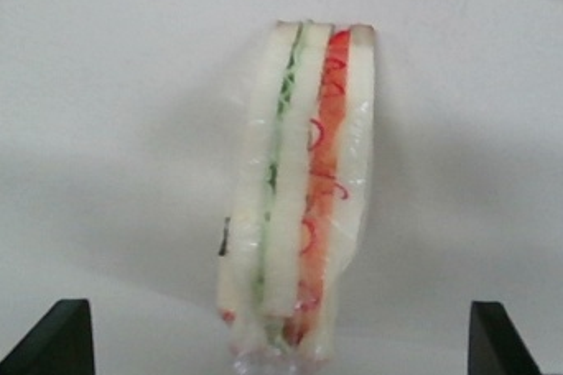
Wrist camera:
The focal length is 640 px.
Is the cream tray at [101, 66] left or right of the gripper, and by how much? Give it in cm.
left by 9.8

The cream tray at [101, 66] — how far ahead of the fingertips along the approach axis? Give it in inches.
5.9

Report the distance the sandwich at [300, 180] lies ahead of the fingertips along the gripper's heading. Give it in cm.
7.0

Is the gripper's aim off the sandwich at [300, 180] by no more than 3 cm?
yes

